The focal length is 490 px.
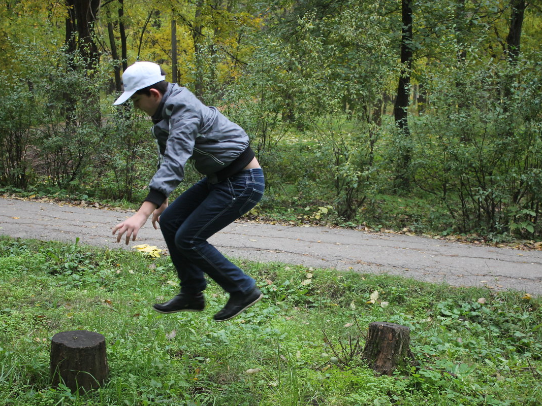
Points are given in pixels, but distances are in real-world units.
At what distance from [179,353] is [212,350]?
30 centimetres

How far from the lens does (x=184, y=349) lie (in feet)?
14.5

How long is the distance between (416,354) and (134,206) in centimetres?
832

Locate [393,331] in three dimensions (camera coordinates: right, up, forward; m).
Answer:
(1.05, -1.10, 4.19)

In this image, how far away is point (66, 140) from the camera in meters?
11.4

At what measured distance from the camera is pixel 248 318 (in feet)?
17.8

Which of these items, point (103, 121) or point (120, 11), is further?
point (120, 11)

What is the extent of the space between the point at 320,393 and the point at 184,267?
1.47 m

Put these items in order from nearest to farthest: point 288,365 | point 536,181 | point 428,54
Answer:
point 288,365 → point 536,181 → point 428,54

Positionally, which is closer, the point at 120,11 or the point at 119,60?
the point at 119,60

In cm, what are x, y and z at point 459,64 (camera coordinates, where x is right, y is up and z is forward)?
(382, 280, 996)

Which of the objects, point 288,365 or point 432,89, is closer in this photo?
point 288,365

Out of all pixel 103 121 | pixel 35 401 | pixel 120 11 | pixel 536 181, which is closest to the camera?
pixel 35 401

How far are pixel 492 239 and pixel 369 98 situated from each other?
3.91 metres

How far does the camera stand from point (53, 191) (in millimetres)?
11895

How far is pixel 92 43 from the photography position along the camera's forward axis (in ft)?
42.3

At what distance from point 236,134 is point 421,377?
101 inches

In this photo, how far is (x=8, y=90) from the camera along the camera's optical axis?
11528 mm

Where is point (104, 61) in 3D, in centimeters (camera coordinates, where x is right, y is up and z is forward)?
(-391, 333, 1137)

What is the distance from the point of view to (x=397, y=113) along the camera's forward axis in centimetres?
1383

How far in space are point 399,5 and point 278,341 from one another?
13.3 meters

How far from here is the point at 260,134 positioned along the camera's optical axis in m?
11.3

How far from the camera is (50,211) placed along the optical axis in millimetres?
10046
